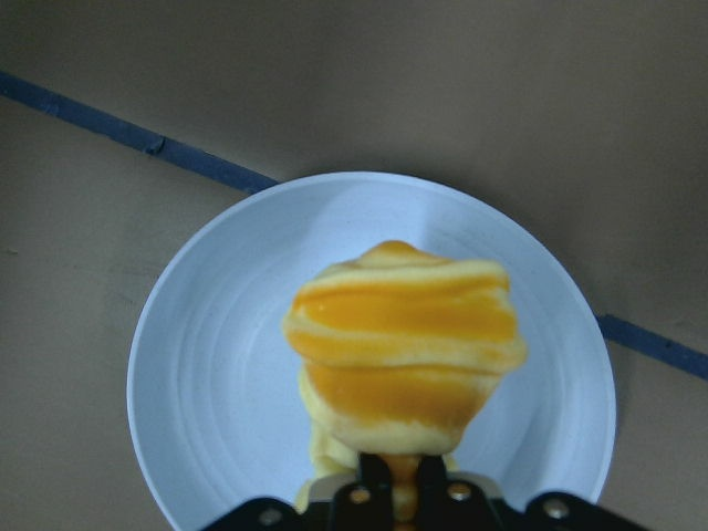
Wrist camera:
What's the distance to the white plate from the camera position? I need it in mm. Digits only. 237
